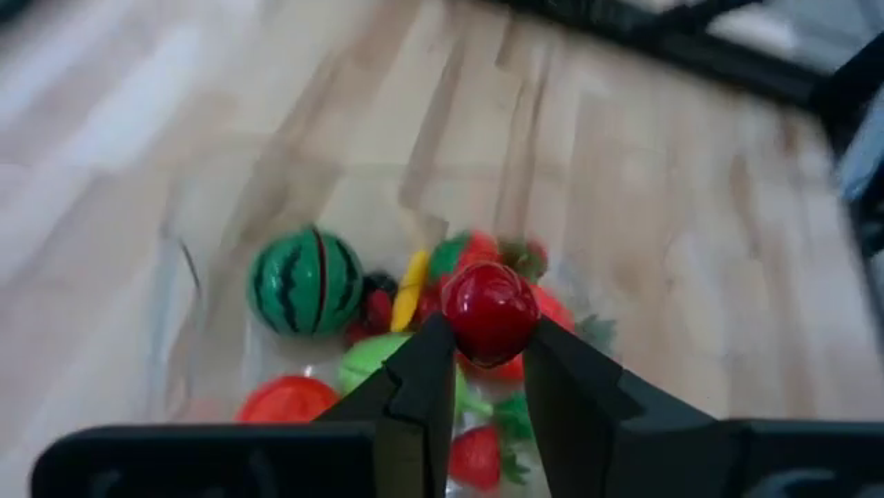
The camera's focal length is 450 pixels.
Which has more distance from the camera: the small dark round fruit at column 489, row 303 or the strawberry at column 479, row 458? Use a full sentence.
Of the two, the strawberry at column 479, row 458 and the small dark round fruit at column 489, row 303, the farther is the strawberry.
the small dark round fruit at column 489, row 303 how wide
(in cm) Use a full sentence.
Width-wise, the small dark round fruit at column 489, row 303 comes in at 1.9 cm.
